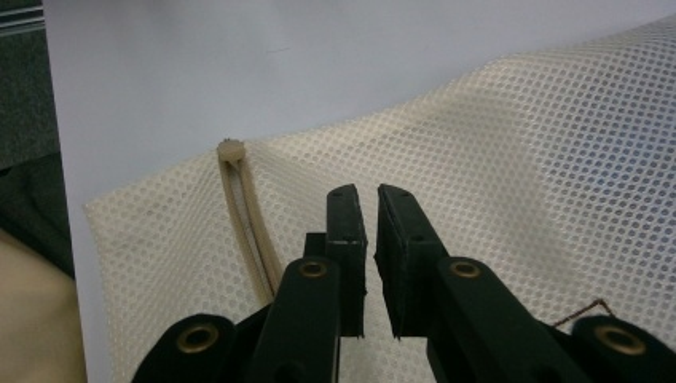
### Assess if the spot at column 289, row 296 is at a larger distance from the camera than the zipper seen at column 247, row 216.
No.

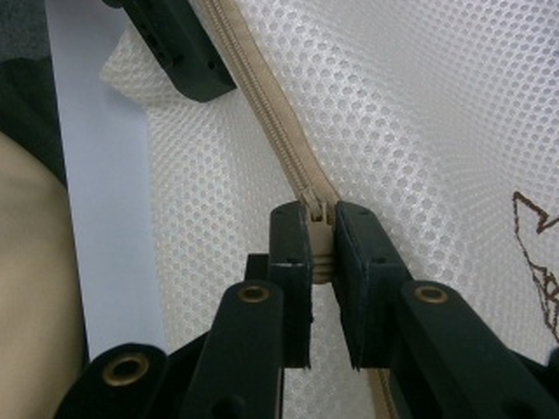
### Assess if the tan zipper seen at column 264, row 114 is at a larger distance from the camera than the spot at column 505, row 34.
No.

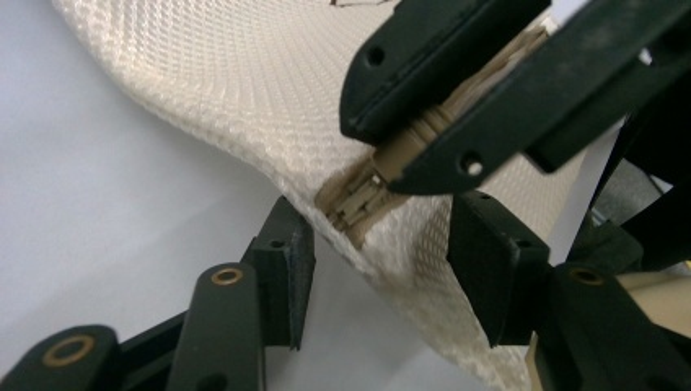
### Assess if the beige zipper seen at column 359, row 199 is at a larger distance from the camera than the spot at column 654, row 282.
No.

